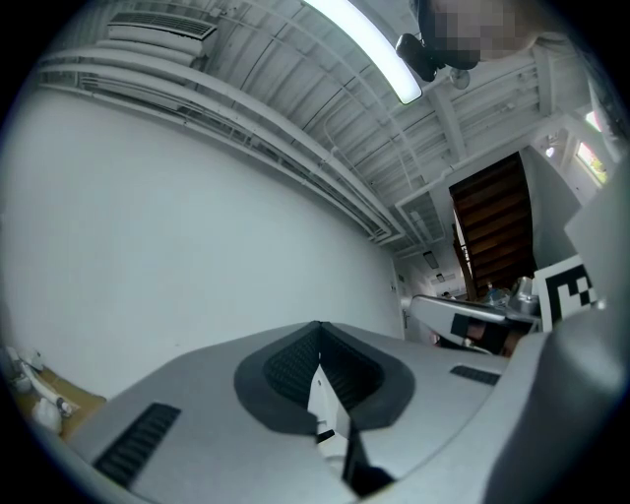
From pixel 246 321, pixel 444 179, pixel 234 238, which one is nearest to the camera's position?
pixel 246 321

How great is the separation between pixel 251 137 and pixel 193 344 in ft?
4.906

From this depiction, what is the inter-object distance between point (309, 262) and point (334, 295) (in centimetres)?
38.8

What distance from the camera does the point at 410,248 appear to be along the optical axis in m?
2.756

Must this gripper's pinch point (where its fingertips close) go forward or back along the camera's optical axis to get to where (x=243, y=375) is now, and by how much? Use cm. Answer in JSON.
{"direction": "back", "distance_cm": 5.7}

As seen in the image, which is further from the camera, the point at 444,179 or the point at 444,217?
the point at 444,217

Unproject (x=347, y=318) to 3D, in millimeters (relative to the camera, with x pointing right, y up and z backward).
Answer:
(300, -645, -1333)

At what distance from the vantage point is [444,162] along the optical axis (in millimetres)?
1329

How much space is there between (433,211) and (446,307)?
9.186 ft

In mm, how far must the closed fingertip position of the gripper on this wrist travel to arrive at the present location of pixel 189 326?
840

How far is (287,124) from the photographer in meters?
0.907

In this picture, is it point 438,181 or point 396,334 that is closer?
point 438,181

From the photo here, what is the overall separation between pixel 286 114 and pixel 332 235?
51.33 inches

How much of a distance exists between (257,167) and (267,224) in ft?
2.018

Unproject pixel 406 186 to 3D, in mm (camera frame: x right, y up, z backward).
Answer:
(1198, 868, -1725)

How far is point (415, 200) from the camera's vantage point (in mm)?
1928

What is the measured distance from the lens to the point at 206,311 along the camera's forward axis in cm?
63.8

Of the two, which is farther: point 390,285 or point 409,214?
point 390,285

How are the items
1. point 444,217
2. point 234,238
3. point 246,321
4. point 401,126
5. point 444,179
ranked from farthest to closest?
1. point 444,217
2. point 444,179
3. point 401,126
4. point 234,238
5. point 246,321

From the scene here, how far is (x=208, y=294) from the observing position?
0.675 meters

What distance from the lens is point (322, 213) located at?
1.663 m

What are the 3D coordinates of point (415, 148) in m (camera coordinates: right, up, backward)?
(1.095, 1.139, -1.264)

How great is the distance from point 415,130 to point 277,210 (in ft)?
5.300

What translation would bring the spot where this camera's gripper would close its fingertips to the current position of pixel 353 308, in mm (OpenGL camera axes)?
(375, -538, -1334)

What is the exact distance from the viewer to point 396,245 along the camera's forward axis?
291.6 cm

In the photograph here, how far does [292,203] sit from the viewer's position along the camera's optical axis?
1.385 m

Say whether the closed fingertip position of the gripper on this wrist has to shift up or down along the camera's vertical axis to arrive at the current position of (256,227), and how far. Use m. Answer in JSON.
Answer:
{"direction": "up", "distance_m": 0.222}
